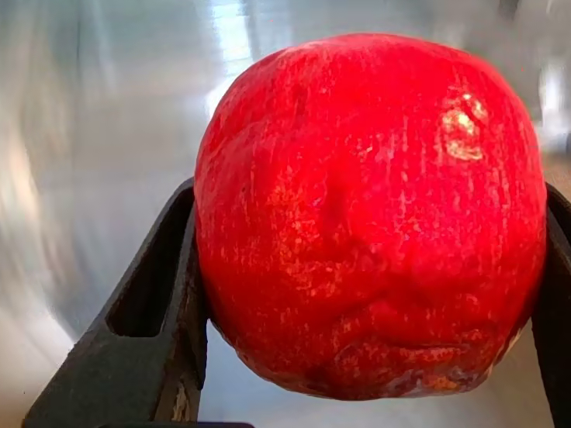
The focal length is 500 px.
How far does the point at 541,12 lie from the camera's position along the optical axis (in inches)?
16.40

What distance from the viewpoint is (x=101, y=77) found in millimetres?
482

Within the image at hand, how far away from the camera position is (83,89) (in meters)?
0.478

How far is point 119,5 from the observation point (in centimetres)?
48.1

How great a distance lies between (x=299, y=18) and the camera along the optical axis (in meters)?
0.520

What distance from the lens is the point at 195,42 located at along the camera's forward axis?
0.499 meters

